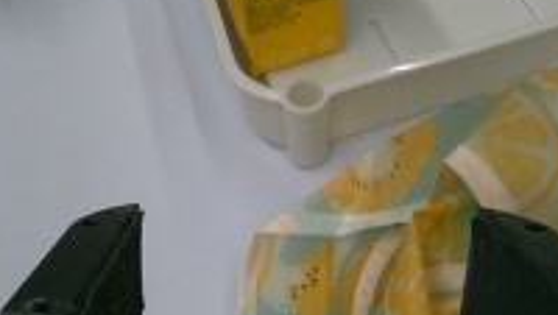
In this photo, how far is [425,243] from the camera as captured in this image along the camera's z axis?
16.7cm

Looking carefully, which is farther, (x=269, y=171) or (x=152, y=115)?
(x=152, y=115)

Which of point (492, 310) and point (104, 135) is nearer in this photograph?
point (492, 310)

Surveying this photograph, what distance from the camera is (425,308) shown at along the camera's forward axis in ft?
0.472

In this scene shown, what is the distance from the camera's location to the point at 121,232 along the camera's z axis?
8.8cm

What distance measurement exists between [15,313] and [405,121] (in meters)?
0.202

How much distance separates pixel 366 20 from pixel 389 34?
0.014m

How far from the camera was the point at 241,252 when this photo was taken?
222 mm

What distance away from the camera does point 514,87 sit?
174mm

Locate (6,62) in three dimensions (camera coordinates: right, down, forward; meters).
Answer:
(-0.133, -0.046, 0.292)

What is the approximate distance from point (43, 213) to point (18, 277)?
0.028 metres

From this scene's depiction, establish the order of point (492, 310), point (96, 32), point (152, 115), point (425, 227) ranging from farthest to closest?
point (96, 32) > point (152, 115) > point (425, 227) > point (492, 310)

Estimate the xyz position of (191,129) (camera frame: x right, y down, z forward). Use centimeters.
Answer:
(-3.8, -1.1, 25.8)

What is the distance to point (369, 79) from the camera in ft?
0.705

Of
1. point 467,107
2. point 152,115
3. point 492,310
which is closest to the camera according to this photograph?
point 492,310

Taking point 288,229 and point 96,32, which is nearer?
point 288,229

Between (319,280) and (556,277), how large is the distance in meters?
0.131

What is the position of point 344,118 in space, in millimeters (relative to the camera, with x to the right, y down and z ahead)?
(24, -14, 231)

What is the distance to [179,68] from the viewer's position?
27.9 centimetres

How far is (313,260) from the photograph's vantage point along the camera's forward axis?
20.4 cm

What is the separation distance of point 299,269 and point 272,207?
35 millimetres

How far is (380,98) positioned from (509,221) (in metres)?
0.136

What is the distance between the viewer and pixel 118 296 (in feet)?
0.265
